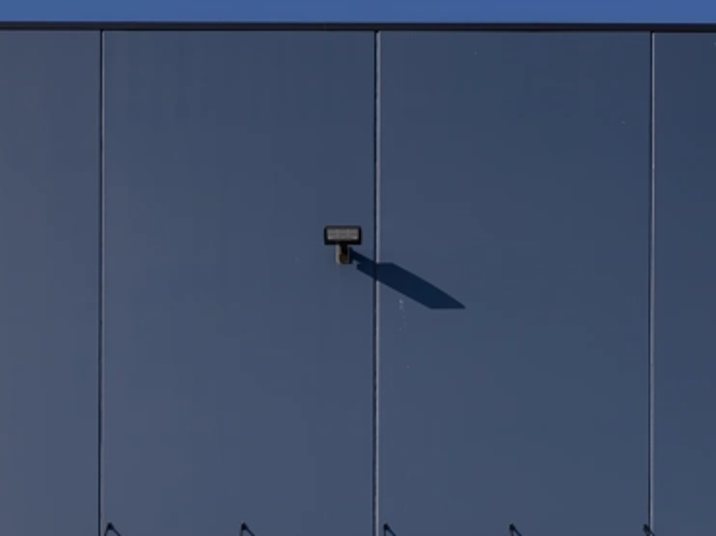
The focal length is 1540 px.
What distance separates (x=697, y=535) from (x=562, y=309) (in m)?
4.01

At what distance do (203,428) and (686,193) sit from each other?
27.2 feet

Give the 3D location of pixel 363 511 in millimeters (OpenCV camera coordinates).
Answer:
(89, 3724, 23391)

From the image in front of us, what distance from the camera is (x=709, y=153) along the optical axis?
24.0 m

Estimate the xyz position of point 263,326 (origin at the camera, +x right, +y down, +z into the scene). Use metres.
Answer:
(-1.45, 0.91, 23.76)

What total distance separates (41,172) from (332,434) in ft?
19.9

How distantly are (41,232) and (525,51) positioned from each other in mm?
8038

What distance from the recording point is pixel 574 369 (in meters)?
23.6

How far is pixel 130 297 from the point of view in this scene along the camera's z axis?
940 inches

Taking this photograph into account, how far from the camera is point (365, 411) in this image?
2357 centimetres

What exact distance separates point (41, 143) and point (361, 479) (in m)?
7.18

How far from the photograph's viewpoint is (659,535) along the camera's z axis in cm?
2331

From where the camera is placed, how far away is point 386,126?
24.1m

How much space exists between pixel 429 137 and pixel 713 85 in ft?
14.8

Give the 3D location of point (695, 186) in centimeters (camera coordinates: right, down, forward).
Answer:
(524, -127, 2391)

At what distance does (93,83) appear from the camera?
2423 centimetres

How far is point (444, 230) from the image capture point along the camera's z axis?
23.9 meters

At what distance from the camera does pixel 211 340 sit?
78.0 feet
